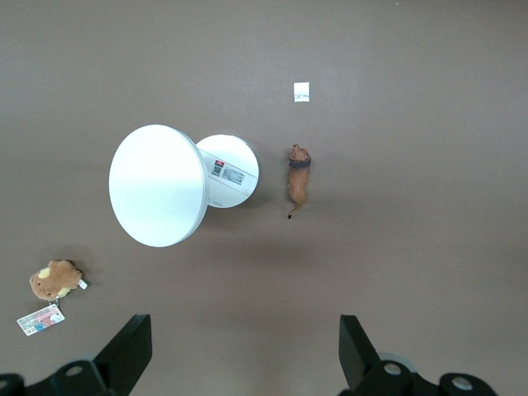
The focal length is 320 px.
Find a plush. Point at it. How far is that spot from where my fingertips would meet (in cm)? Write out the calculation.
Where the fingertips would meet: at (246, 322), depth ≈ 16.4 cm
Plush: at (54, 280), depth ≈ 55.6 cm
Forward = object depth - fingertip depth = 55.6 - 16.4 = 39.2 cm
Right of the fingertips ≈ -36.1 cm
Down from the fingertips ≈ 7.5 cm
Straight-line distance = √(forward² + right² + down²) = √(39.2² + (-36.1)² + 7.5²) = 53.8 cm
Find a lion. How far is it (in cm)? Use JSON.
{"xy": [297, 181], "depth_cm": 49.9}
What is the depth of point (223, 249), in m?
0.571
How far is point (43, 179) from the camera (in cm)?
55.0
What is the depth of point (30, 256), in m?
0.580
